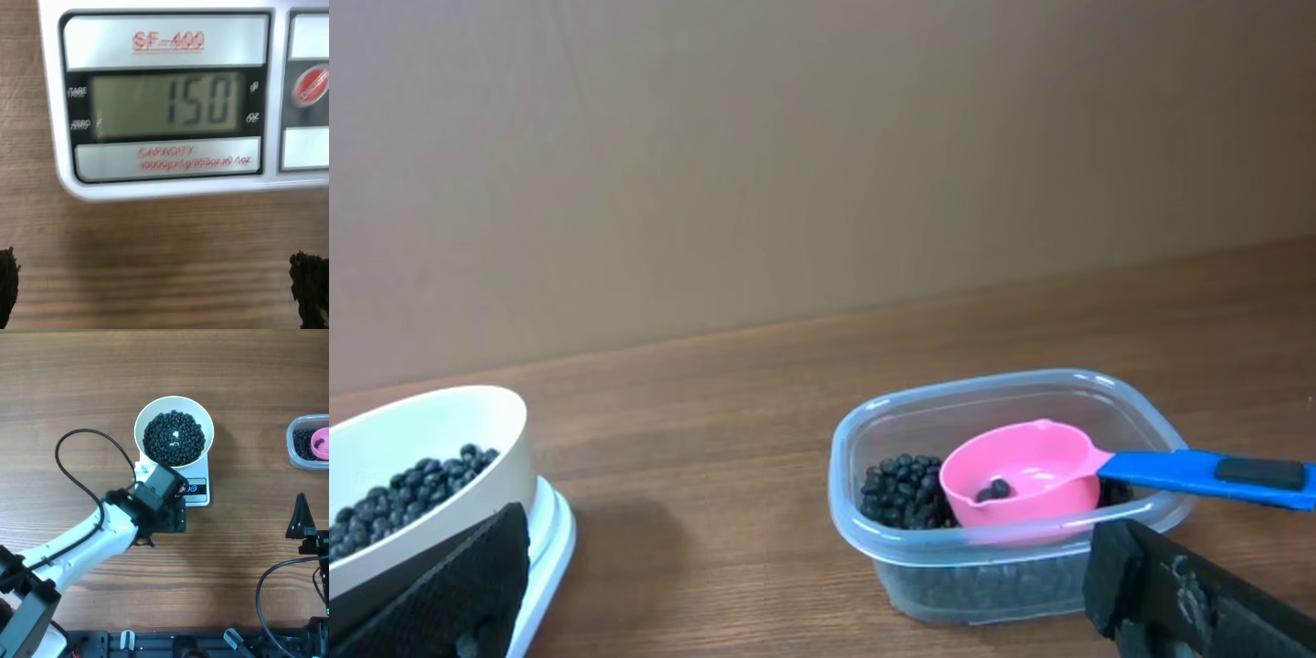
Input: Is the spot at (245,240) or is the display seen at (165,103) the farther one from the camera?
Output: the spot at (245,240)
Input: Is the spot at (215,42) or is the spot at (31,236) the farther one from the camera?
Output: the spot at (31,236)
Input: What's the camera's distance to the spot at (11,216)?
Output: 118 millimetres
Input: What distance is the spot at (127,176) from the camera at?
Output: 104 millimetres
